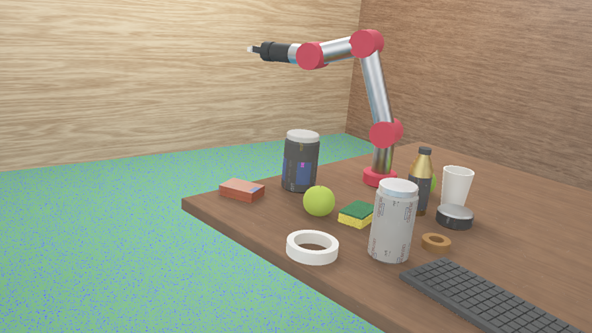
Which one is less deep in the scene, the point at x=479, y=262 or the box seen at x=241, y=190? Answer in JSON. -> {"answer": "point at x=479, y=262"}
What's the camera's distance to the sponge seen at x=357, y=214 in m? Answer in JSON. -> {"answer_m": 1.14}
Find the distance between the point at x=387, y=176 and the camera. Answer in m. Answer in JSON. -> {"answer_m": 1.39}
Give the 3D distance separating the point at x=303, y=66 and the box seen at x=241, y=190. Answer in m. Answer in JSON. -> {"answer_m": 0.39}
